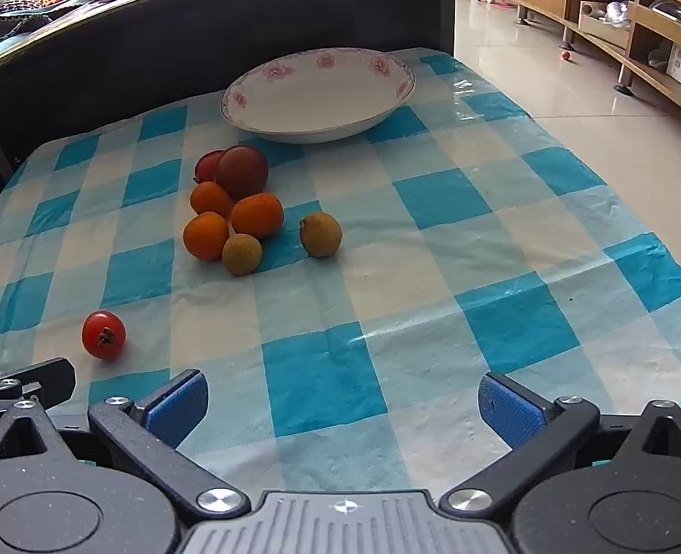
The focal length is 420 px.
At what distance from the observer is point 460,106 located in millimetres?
359

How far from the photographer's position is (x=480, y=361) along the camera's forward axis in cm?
19.7

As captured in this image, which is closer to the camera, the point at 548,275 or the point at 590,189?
the point at 548,275

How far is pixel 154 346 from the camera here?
0.224m

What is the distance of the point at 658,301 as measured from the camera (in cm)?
19.8

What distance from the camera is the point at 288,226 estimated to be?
0.912 feet

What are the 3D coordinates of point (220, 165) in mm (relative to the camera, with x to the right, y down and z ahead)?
(-85, -78, 285)

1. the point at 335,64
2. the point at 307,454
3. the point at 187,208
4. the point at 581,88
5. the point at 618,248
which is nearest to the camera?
the point at 307,454

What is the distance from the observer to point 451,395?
18.8 centimetres

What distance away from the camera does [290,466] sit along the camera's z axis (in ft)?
0.567

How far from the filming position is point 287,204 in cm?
29.3

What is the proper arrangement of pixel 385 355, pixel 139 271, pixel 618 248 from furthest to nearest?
pixel 139 271 > pixel 618 248 > pixel 385 355

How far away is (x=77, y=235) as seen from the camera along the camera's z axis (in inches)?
11.79

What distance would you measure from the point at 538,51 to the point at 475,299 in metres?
1.484

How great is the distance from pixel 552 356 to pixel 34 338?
0.315m

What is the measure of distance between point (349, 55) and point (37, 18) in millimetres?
679

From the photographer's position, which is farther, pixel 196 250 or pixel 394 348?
pixel 196 250

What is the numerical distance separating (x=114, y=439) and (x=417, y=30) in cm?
50.0

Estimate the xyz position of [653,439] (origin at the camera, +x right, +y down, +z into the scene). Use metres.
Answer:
(0.067, 0.035, 0.068)

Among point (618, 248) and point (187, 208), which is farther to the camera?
point (187, 208)

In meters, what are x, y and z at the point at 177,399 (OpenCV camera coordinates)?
(-0.043, 0.032, 0.104)

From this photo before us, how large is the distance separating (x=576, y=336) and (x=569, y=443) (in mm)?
152

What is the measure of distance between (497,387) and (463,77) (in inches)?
15.16
